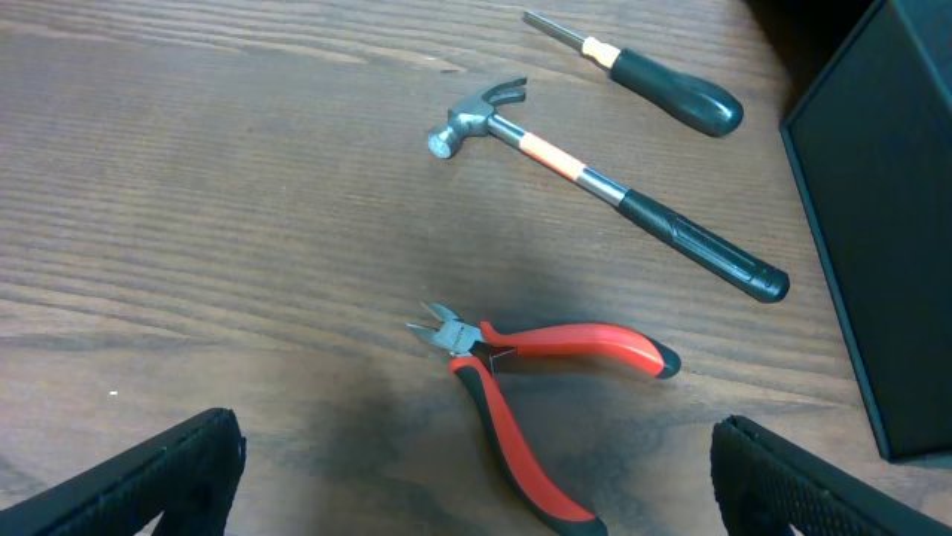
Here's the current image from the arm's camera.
Q1. From the camera's view, which side of the gripper, left or right, is the same side the screwdriver at (699, 103) is on?
A1. right

Q2. To centre the screwdriver at (699, 103), which direction would be productive to pan, left or right?
A2. right

Q3. Suppose the wrist-camera picture is spun 180 degrees. Of the screwdriver at (699, 103) or the red pliers at (473, 343), which ends up closer to the image's bottom?
A3. the screwdriver

